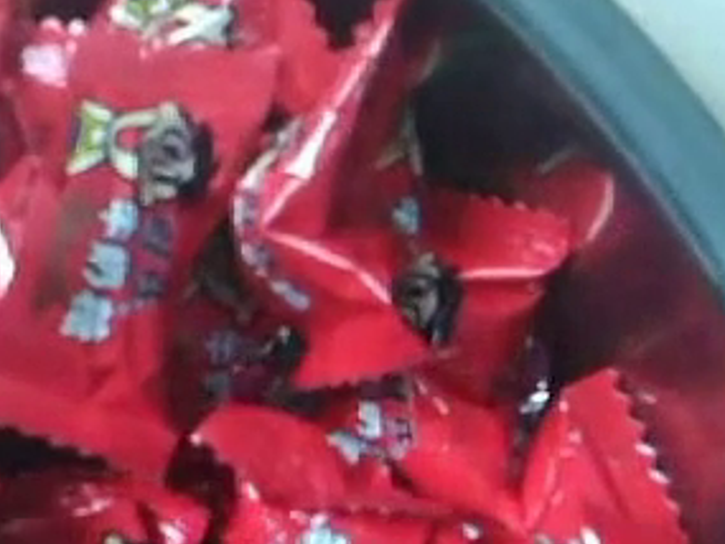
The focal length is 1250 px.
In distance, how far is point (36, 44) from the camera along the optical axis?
0.13 metres

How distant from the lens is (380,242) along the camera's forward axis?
0.415 feet

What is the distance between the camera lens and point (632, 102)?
0.12 m

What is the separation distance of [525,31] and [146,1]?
39mm

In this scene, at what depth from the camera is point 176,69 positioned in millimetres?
128

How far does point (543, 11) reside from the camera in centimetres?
12.2

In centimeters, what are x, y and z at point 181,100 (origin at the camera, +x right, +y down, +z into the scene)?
(-1.8, -1.7, 12.7)

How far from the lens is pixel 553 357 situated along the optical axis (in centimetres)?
14.1

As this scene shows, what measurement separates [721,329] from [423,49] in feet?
0.13

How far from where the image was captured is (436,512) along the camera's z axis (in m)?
0.13

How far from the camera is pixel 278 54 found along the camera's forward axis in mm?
129

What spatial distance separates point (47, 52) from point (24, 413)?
3.8cm

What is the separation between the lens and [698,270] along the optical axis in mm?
122

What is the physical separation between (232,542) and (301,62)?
49 millimetres

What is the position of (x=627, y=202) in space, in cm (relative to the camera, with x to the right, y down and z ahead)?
(2.5, -0.7, 12.6)

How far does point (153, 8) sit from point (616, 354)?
61 millimetres

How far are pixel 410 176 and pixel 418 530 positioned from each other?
0.118ft

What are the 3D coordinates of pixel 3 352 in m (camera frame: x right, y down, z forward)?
(-0.035, 0.008, 0.121)
